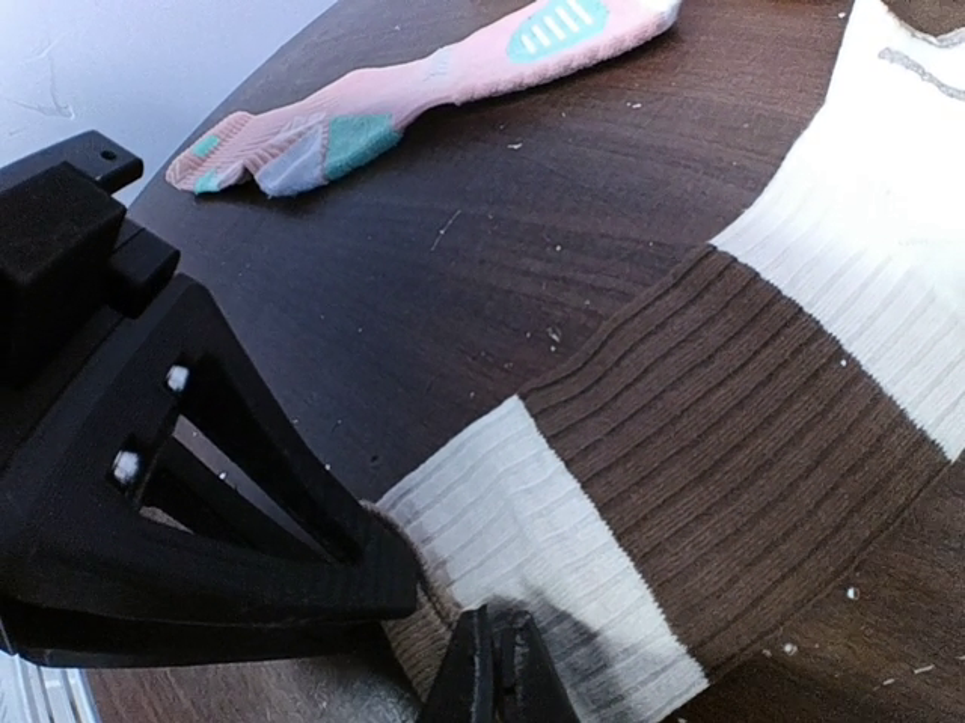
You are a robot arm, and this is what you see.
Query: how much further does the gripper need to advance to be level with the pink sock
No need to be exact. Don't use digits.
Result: Twenty centimetres.
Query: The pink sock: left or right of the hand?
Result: Left.
